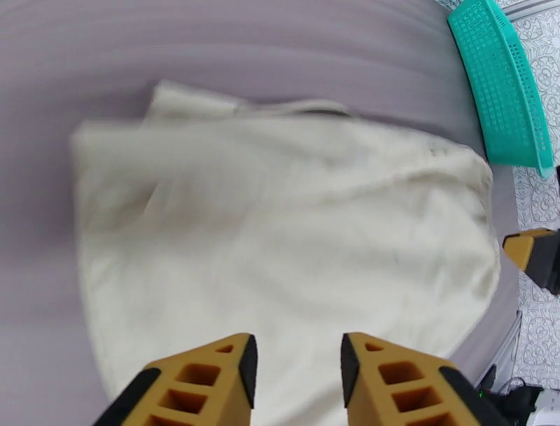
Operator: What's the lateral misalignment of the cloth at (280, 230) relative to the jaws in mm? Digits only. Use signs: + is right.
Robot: -8
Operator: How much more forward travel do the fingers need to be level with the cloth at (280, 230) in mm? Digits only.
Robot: 110
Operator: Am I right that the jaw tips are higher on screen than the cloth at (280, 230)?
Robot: no
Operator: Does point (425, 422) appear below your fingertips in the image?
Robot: yes
